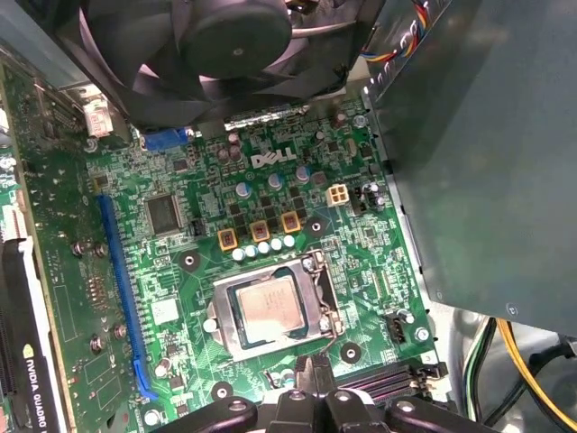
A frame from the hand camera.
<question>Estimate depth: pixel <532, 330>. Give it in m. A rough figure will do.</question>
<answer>0.22 metres</answer>
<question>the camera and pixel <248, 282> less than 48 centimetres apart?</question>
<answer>Yes</answer>
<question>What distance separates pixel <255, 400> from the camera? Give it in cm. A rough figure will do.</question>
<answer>20 centimetres</answer>
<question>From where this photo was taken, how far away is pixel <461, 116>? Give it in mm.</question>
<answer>147 millimetres</answer>
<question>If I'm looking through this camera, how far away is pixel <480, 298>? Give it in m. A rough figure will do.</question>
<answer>0.17 metres</answer>
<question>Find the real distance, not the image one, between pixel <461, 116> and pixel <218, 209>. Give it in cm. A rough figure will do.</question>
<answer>13 centimetres</answer>
